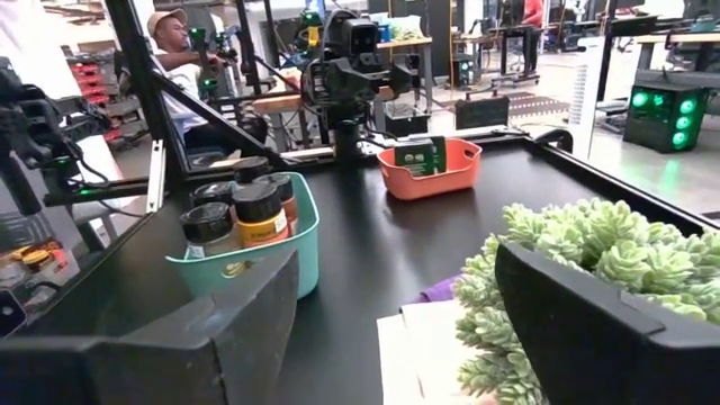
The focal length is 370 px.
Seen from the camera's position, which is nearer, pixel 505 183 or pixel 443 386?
pixel 443 386

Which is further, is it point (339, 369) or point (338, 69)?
point (338, 69)

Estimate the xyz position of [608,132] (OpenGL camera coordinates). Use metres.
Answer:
(2.393, 0.680, -3.496)

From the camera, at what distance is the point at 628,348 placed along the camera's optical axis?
60 mm

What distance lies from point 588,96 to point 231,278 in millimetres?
3554

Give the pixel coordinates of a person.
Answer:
(174,56)

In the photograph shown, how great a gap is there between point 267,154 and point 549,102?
4.132 m

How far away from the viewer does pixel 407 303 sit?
0.350 metres

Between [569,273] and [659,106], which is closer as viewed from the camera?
[569,273]

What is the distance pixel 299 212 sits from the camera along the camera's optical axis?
1.547ft

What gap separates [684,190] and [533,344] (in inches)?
117.10

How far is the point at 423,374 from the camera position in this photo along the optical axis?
0.877 feet

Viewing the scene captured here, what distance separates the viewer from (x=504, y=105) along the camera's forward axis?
11.845 feet

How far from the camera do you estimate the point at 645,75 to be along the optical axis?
10.421ft

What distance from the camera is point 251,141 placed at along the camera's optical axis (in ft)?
2.494

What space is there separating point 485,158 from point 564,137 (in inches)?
6.30

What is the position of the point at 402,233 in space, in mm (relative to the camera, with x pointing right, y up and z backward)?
(55, -39, -471)

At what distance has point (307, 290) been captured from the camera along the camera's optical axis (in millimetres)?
376
